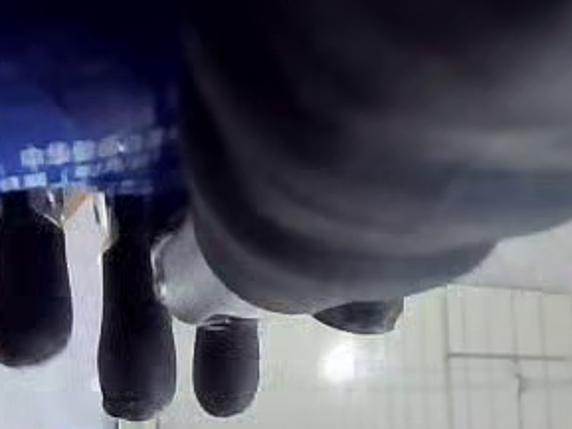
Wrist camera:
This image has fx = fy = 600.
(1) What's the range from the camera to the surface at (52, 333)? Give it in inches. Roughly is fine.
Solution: 5
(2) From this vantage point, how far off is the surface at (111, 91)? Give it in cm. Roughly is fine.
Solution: 8
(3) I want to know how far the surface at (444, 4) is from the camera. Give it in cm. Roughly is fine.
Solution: 6
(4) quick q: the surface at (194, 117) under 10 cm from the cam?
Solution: Yep.
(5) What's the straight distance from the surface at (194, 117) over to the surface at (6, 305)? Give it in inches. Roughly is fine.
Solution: 3
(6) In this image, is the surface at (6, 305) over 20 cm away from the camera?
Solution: Nope.
